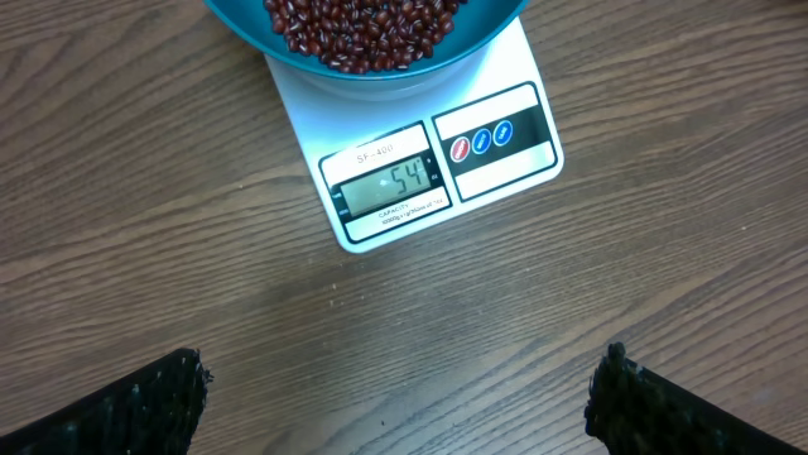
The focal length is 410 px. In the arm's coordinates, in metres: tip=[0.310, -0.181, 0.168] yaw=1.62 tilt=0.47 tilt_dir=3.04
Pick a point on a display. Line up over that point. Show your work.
Display: pixel (389, 188)
Where the gripper would land: (384, 283)
Gap right in the image ≈ 0.002 m
Gap up in the image ≈ 0.060 m
Image right, in the arm's axes = (cos(yaw), sin(yaw)) = (cos(1.62), sin(1.62)) = (-0.049, 0.999)
Image up, in the arm's axes = (-sin(yaw), cos(yaw)) = (-0.999, -0.049)
Move = gap right × image right + gap up × image up = 0.002 × (-0.049, 0.999) + 0.060 × (-0.999, -0.049) = (-0.060, -0.001) m
Goal = tip + move = (0.310, -0.181) + (-0.060, -0.001) = (0.250, -0.182) m
Length of the move = √((-0.060)² + (-0.001)²) = 0.060 m
Lined up already (within 0.02 m)? 0.060 ≥ 0.02, so no
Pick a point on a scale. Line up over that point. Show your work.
Scale: pixel (505, 171)
Where the gripper would land: (384, 283)
Gap right in the image ≈ 0.075 m
Gap up in the image ≈ 0.072 m
Image right, in the arm's axes = (cos(yaw), sin(yaw)) = (cos(1.62), sin(1.62)) = (-0.049, 0.999)
Image up, in the arm's axes = (-sin(yaw), cos(yaw)) = (-0.999, -0.049)
Move = gap right × image right + gap up × image up = 0.075 × (-0.049, 0.999) + 0.072 × (-0.999, -0.049) = (-0.076, 0.071) m
Goal = tip + move = (0.310, -0.181) + (-0.076, 0.071) = (0.234, -0.110) m
Length of the move = √((-0.076)² + 0.071²) = 0.104 m
Lined up already (within 0.02 m)? 0.104 ≥ 0.02, so no
